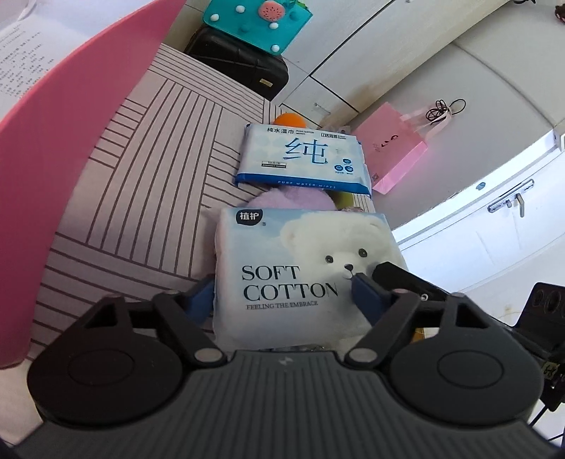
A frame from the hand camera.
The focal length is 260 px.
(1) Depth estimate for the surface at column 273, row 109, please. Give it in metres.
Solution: 0.341 metres
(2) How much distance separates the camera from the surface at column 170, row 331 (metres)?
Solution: 0.070 metres
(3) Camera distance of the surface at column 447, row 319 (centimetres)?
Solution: 7.0 centimetres
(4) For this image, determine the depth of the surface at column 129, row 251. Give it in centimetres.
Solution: 14.0 centimetres
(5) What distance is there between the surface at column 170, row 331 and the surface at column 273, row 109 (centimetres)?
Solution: 32.7 centimetres
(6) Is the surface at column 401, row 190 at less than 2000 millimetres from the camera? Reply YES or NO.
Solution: YES
